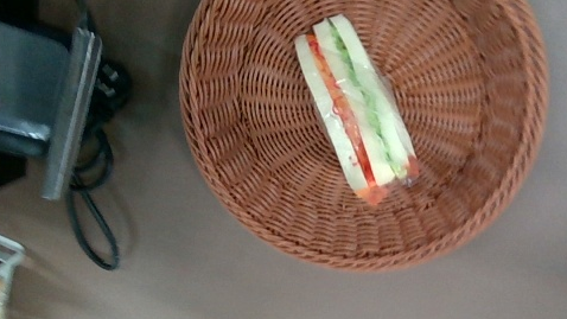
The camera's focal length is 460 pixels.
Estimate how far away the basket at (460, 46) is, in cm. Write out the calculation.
True size ≈ 29.6 cm
Edge pixels: (179, 87), (547, 87)
Size in the image = 547 - 179 = 368 px
Depth = focal length * true size / size in the image = 460 * 29.6 / 368 = 37.0 cm
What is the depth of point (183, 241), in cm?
50.3
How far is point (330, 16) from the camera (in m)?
0.391
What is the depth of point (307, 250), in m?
0.430
